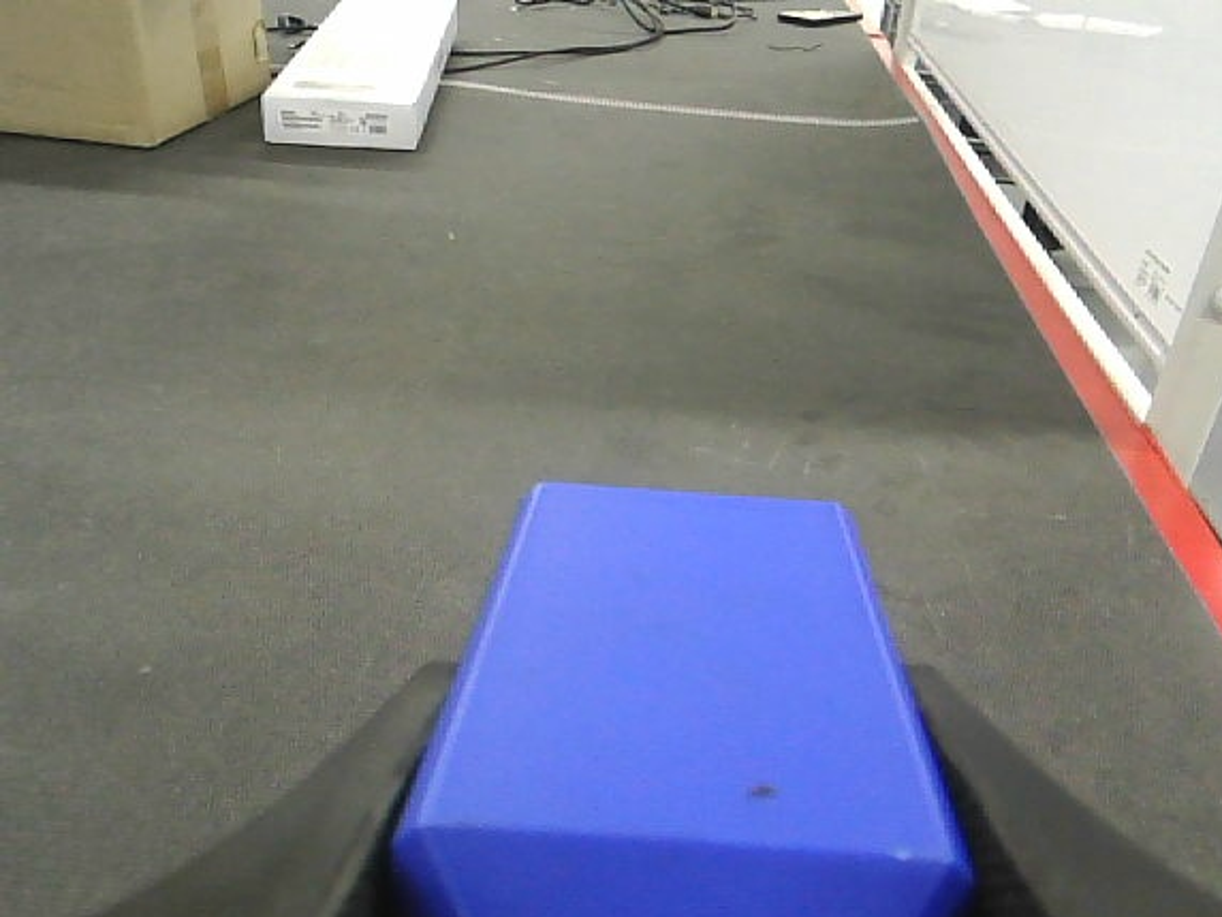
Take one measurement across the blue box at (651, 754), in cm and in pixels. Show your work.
Actual size ≈ 4.5 cm
Endpoints: (426, 754), (934, 754)
Size in the image = 934 - 426 = 508 px
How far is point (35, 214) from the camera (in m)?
0.818
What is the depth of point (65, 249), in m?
0.769
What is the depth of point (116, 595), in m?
0.462
